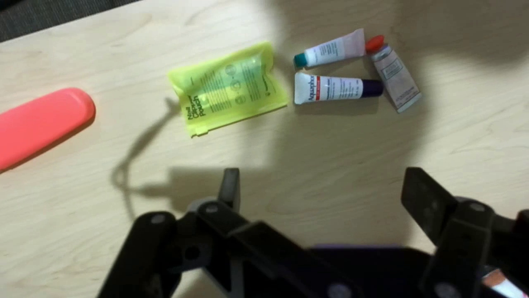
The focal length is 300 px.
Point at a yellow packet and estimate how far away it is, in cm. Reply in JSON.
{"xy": [228, 89], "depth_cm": 27.3}
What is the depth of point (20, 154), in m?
0.26
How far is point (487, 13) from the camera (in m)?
0.29
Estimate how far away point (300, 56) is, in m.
0.27
